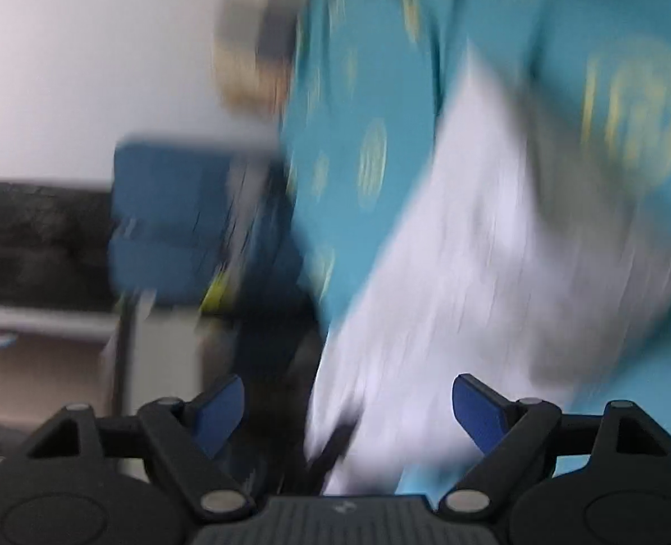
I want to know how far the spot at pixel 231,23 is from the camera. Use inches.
37.0 in or so.

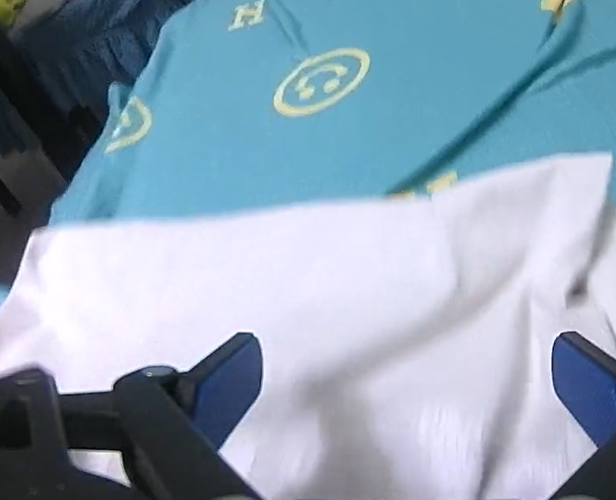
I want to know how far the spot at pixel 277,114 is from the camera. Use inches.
16.4 in or so.

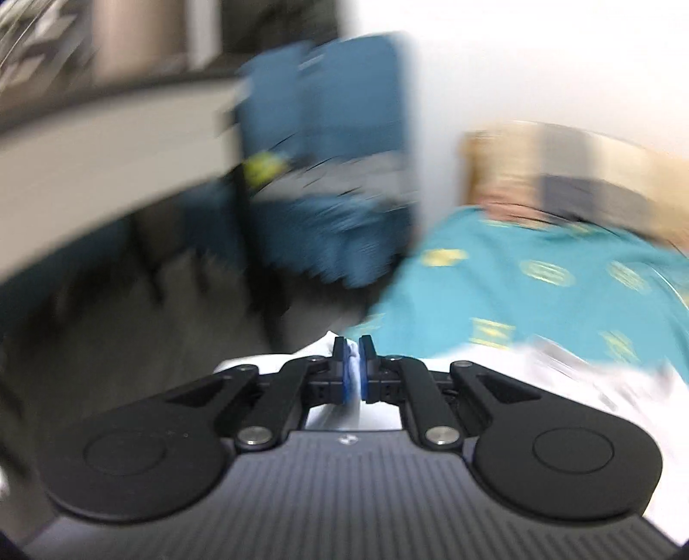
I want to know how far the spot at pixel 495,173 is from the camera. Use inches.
29.7 in or so.

